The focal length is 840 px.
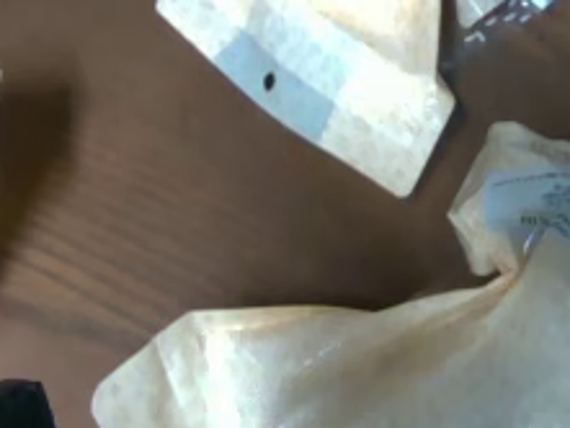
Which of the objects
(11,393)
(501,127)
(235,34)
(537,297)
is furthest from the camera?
(235,34)

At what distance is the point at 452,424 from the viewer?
27.1 cm

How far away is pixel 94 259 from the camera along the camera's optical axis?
34.6 centimetres

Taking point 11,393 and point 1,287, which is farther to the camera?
point 1,287

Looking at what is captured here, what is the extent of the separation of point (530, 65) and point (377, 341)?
0.164m

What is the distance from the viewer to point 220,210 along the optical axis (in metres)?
0.349

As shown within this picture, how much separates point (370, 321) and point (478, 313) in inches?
1.35

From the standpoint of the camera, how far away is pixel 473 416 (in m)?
0.274

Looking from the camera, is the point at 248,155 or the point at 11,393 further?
the point at 248,155

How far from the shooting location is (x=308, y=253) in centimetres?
33.9

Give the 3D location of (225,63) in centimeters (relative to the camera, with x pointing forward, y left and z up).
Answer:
(37.0, 2.4, 6.6)

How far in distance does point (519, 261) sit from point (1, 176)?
0.213 metres

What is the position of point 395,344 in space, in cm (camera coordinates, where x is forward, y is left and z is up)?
(26.7, -3.6, -4.1)

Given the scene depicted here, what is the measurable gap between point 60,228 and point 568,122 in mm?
213

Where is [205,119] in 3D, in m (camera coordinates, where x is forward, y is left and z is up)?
(0.366, 0.032, 0.040)

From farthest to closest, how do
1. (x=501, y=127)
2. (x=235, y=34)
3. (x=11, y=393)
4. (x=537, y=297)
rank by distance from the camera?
(x=235, y=34)
(x=501, y=127)
(x=537, y=297)
(x=11, y=393)

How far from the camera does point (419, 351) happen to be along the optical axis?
0.265 m

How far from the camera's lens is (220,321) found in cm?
28.2

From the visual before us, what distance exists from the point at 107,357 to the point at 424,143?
141 millimetres

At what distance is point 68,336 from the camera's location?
0.336 meters

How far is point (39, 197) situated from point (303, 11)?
5.04 inches

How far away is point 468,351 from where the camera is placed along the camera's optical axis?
26.4 cm

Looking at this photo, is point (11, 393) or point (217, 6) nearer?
point (11, 393)
